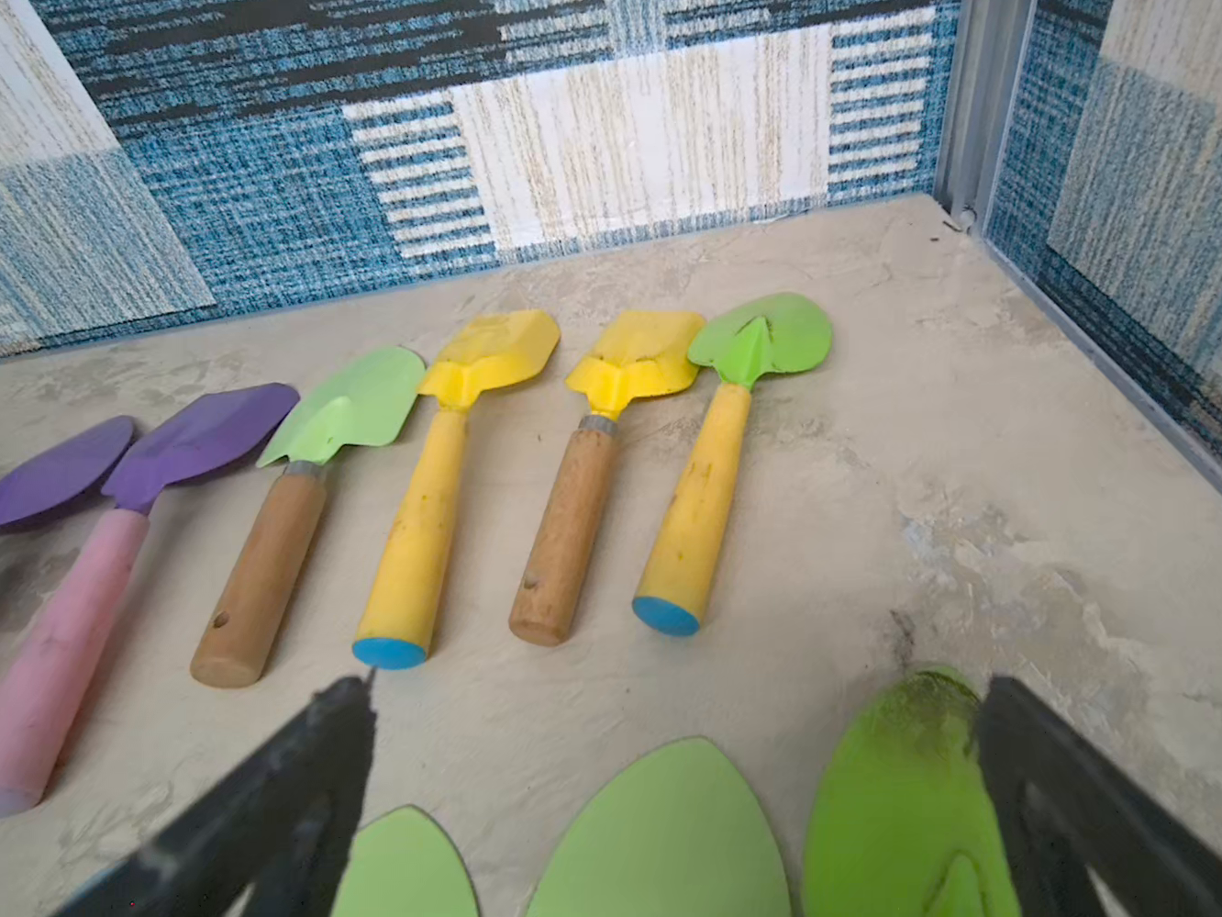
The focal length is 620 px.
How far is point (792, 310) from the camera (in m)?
0.327
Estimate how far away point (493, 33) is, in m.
0.386
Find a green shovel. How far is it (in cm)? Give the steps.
Pixel: (353, 412)
Edge pixels: (196, 678), (384, 349)
Size in pixels = √((384 - 196)² + (678 - 349)²) = 379 px
True size ≈ 18.3 cm
Distance from the camera = focal length × true size / size in pixels = 620 × 18.3 / 379 = 29.9 cm
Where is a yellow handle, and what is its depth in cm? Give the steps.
Pixel: (690, 539)
Edge pixels: (661, 632), (743, 387)
Size in pixels = √((743 - 661)² + (632 - 387)²) = 258 px
True size ≈ 10.2 cm
Distance from the camera = focal length × true size / size in pixels = 620 × 10.2 / 258 = 24.5 cm
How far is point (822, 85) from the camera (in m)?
0.429
